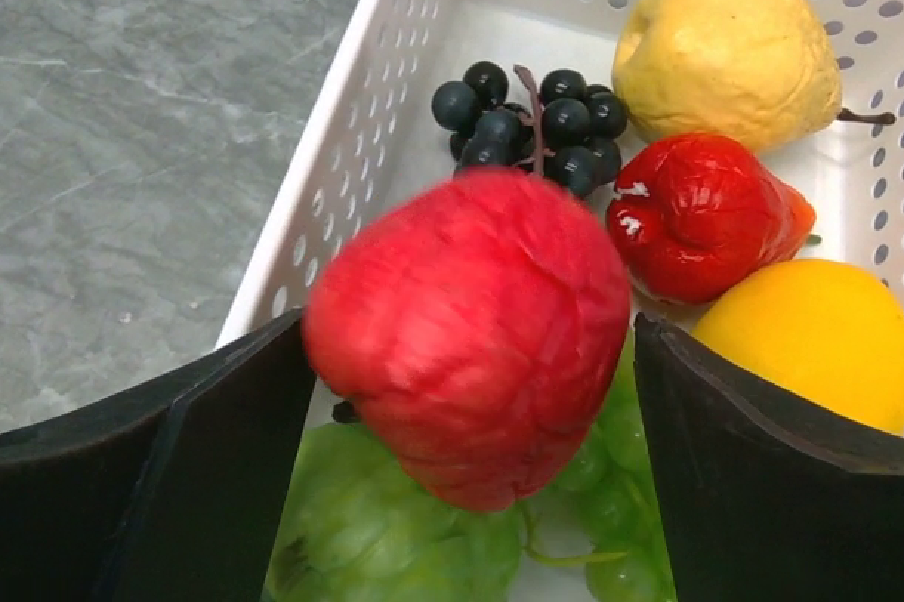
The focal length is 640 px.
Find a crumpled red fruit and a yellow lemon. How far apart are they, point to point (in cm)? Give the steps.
Crumpled red fruit: at (709, 218), depth ≈ 20.5 cm
Yellow lemon: at (724, 48), depth ≈ 22.0 cm
Offset across the image ≈ 6.0 cm
Depth offset = 22.0 − 20.5 = 1.5 cm
Total distance = √(offset across the image² + depth offset²) = √(6.0² + 1.5²) = 6.2 cm
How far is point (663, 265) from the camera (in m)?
0.22
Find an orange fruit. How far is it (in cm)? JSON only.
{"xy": [820, 336], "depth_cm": 19.1}
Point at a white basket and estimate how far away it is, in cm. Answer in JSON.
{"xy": [346, 144], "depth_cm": 18.8}
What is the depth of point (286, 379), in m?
0.13
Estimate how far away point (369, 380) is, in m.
0.12
